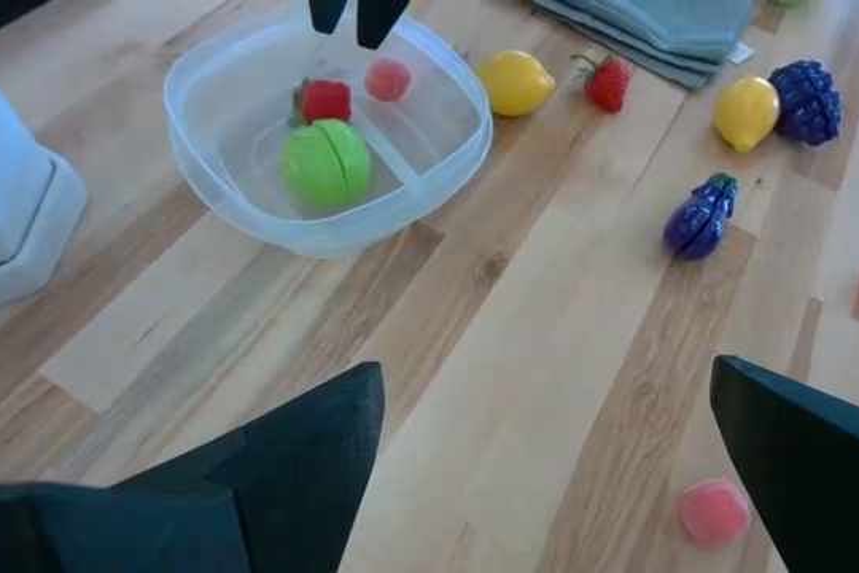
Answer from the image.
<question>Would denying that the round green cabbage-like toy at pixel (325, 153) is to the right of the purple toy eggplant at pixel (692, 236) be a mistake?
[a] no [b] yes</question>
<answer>a</answer>
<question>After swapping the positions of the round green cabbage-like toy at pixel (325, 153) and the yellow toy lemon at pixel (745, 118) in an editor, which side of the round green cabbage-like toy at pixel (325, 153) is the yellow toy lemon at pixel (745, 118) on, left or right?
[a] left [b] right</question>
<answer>a</answer>
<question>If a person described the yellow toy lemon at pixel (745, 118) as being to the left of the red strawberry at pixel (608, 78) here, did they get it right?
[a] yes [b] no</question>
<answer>b</answer>
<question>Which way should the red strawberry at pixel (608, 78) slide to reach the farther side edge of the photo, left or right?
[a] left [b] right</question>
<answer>a</answer>
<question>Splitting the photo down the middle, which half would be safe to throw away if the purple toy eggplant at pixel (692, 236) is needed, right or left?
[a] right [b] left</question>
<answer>b</answer>
